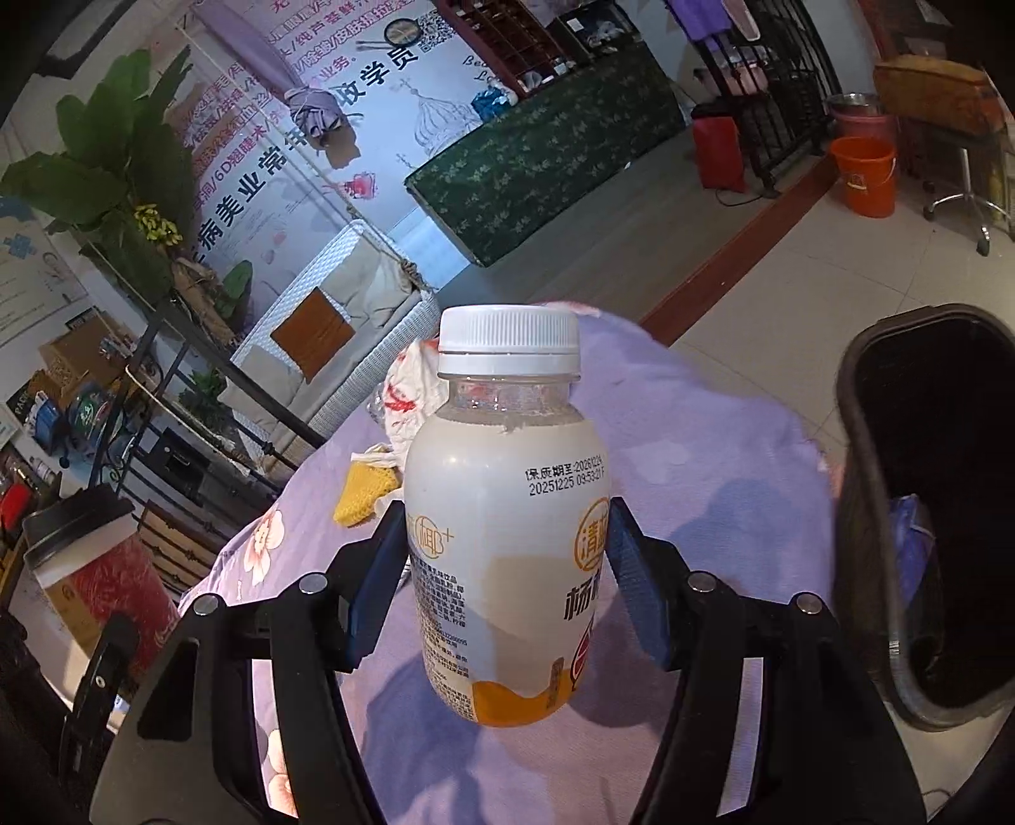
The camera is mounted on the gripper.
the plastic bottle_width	5 cm
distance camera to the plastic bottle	8 cm
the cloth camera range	20 cm
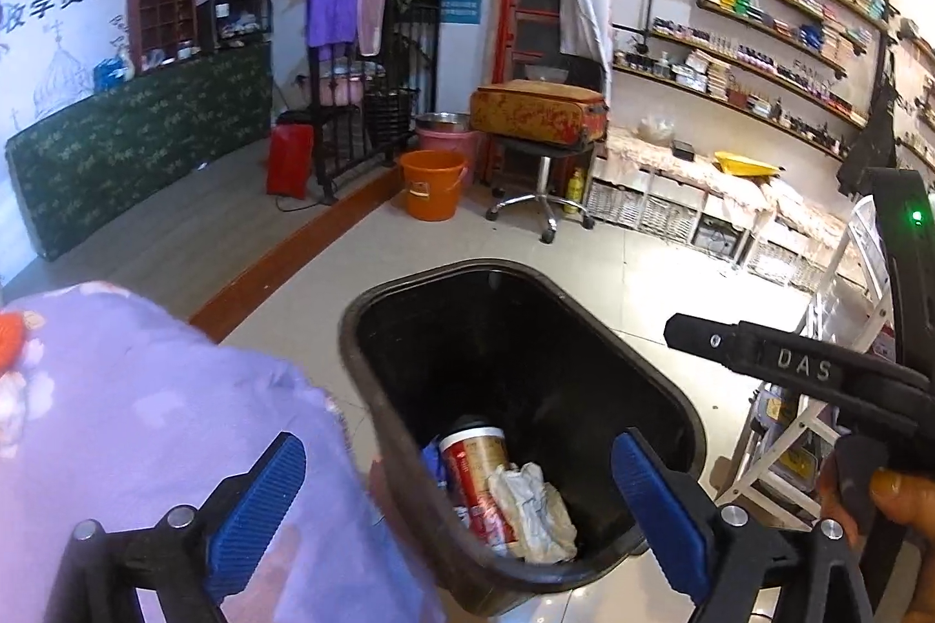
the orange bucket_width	25 cm
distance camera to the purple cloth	18 cm
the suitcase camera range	129 cm
